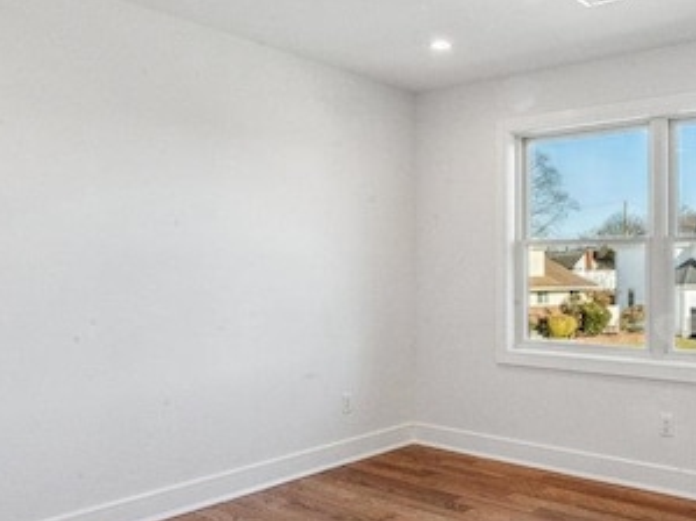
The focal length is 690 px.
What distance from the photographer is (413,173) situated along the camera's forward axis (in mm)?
5053

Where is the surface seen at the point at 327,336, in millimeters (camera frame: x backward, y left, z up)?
(-4470, 108, -491)

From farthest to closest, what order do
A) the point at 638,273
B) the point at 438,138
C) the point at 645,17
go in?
the point at 438,138
the point at 638,273
the point at 645,17

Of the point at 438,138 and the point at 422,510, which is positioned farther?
the point at 438,138

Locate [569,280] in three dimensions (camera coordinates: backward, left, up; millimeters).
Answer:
(-4358, -1472, -129)

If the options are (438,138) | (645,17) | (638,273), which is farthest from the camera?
(438,138)

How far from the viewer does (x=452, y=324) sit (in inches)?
188

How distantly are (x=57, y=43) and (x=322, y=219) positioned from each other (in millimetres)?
1697

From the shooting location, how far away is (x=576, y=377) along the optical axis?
4.07 meters

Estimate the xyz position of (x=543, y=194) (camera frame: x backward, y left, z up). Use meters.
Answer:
(-4.52, -1.34, 0.45)

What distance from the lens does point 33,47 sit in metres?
3.35

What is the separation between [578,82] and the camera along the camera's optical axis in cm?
414

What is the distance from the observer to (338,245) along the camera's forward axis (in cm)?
457

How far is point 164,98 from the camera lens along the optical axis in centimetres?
376

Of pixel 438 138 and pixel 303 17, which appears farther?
pixel 438 138

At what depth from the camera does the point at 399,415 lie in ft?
16.1

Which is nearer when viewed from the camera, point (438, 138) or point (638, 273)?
point (638, 273)

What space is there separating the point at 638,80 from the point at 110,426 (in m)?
3.40

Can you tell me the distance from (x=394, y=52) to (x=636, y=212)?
1753 mm

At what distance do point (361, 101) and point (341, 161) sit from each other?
469 millimetres

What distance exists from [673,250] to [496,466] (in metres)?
1.77

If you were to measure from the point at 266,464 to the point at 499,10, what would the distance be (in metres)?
2.81

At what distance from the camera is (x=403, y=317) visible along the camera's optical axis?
195 inches
